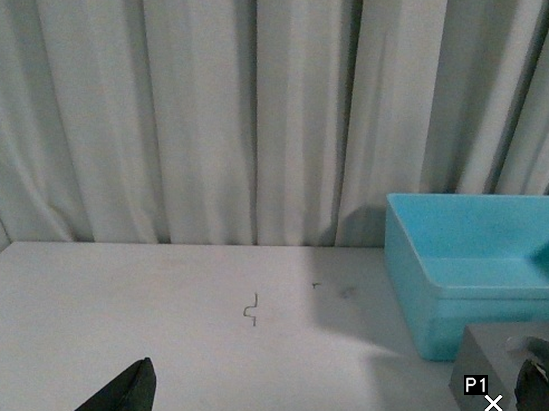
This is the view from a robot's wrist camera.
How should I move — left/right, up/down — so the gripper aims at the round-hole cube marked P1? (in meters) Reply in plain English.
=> About 0.159 m to the right and 0.202 m down.
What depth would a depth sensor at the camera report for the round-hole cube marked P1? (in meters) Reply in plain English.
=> Somewhere near 0.357 m.
